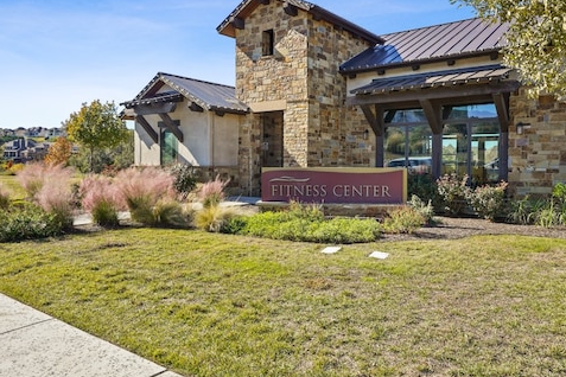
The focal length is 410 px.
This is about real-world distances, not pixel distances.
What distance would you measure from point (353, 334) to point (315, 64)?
11418 millimetres

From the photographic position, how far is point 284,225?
8.71 metres

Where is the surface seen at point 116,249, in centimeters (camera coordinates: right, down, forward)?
(-284, 104, 720)

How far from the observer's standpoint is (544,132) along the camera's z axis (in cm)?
1046

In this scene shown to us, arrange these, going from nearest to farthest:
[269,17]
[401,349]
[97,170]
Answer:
[401,349] < [269,17] < [97,170]

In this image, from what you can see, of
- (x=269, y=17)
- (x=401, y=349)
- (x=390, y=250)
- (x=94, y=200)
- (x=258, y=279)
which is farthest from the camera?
(x=269, y=17)

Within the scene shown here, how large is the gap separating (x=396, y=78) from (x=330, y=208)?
5.45 meters

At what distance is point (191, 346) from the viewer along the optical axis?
11.7ft

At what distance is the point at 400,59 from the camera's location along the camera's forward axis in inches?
516

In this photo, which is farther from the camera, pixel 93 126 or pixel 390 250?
pixel 93 126

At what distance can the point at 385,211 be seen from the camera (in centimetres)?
981

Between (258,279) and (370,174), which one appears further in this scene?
(370,174)

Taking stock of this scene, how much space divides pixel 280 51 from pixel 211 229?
7864mm

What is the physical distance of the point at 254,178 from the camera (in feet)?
52.1

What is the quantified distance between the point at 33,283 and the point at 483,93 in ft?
35.0

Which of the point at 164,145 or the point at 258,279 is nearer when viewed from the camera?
the point at 258,279

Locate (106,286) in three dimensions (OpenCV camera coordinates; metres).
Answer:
(-2.17, 1.20, 5.18)

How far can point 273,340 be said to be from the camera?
3.64 meters

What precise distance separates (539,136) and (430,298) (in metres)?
8.20

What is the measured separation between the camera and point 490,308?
433cm

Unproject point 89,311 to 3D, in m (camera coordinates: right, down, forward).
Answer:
(-2.00, 1.27, 4.39)

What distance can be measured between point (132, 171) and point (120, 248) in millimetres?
3104

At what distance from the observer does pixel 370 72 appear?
1392 cm
